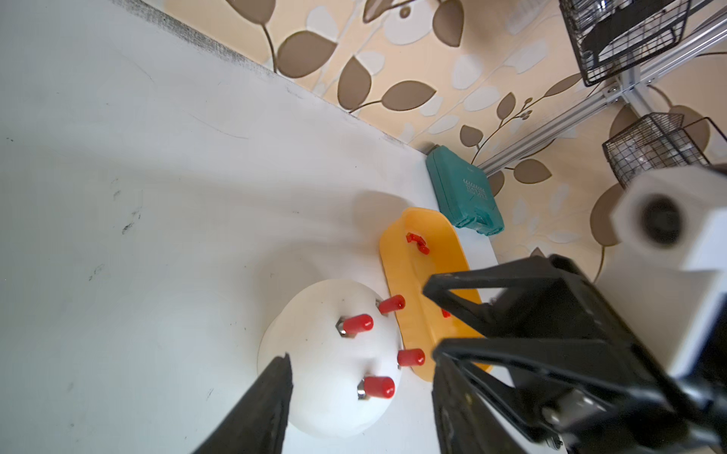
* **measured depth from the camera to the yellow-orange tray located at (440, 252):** 0.490 metres
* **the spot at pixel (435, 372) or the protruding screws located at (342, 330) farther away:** the protruding screws located at (342, 330)
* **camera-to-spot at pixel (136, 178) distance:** 0.229 metres
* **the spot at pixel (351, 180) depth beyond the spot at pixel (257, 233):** 0.148 metres
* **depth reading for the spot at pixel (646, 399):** 0.116 metres
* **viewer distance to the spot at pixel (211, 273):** 0.239 metres
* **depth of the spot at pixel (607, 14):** 0.280 metres
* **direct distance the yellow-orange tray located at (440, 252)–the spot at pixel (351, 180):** 0.216 metres
